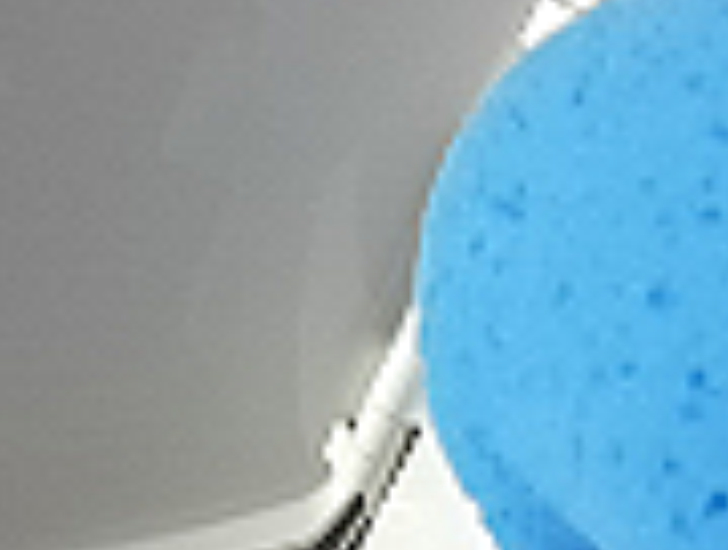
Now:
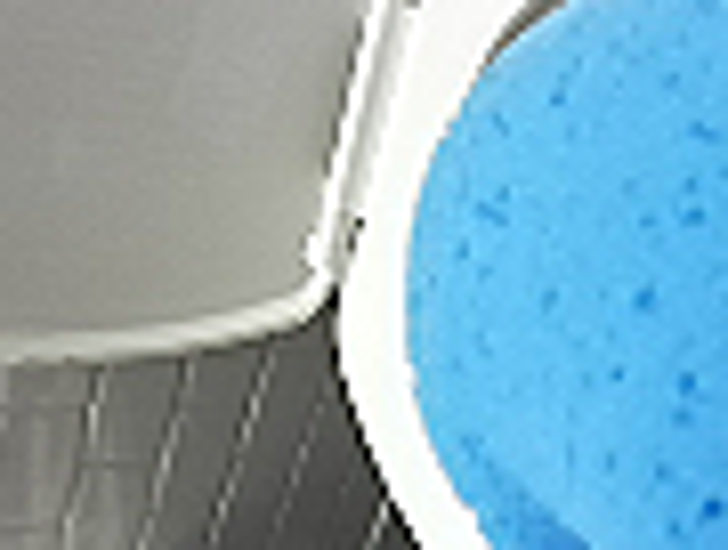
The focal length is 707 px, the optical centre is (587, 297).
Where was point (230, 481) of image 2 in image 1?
hidden
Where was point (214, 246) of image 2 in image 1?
[194, 441]
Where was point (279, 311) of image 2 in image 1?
[276, 526]
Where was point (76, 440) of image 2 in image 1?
out of view
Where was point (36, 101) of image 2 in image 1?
out of view
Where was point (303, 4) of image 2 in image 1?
[392, 111]
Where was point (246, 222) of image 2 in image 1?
[249, 408]
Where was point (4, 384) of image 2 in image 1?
out of view
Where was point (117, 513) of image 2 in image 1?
out of view
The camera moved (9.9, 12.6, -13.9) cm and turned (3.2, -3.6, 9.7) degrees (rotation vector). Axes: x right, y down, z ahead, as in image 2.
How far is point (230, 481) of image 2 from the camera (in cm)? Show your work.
Same point in image 1: hidden, so can't triangulate
Depth by eye: about 87.4 cm
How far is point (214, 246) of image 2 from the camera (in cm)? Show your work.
Same point in image 1: (194, 441)
Lens distortion: small
With the camera's turn undone = (194, 441) rotated by (-3.2, 3.6, -9.7) degrees = (277, 537)
Disparity in y = 537 - 246 = 291 px
Pixels from centre = 537 - 297 = 240 px
Depth = (focal length * move down - pixels from centre * move ahead) / disparity = (707 * 12.6 - 240 * (-13.9)) / 291 = (8908.2 - (-3336)) / 291 = 12244.2 / 291 = 42.1 cm
